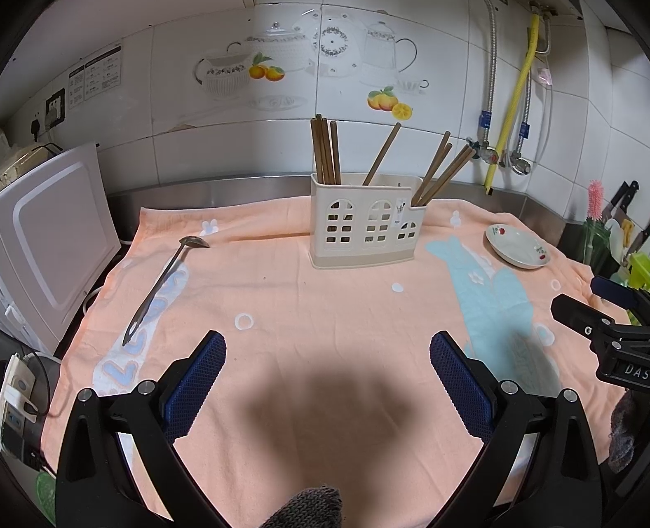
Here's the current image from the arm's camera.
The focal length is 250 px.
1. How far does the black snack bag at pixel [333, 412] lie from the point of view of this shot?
I can't answer that: there isn't a black snack bag in the photo.
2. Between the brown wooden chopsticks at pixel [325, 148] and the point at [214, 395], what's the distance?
31.1 cm
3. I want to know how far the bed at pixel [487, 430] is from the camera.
I'd need a view that shows the bed, and this one doesn't.
